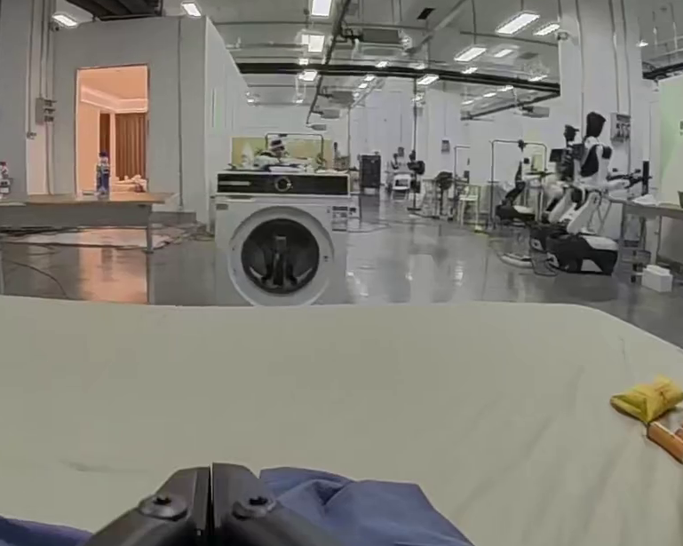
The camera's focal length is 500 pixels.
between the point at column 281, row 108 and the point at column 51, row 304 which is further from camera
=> The point at column 281, row 108.
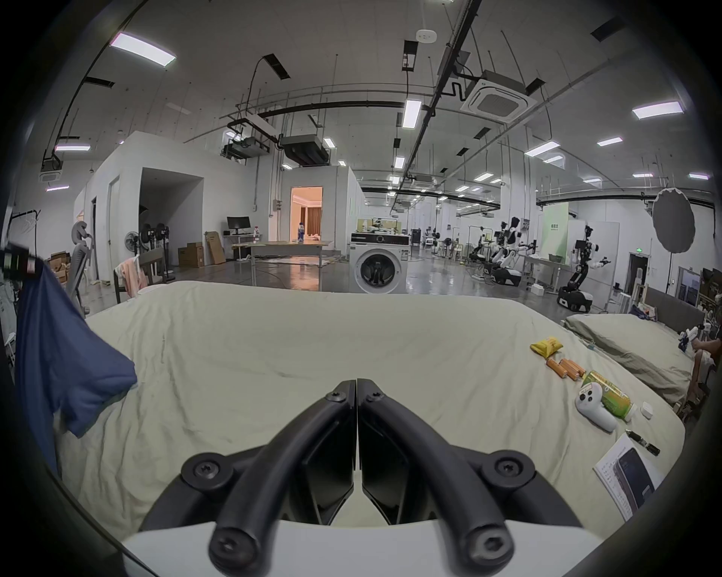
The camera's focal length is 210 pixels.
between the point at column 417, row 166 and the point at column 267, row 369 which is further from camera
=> The point at column 417, row 166.
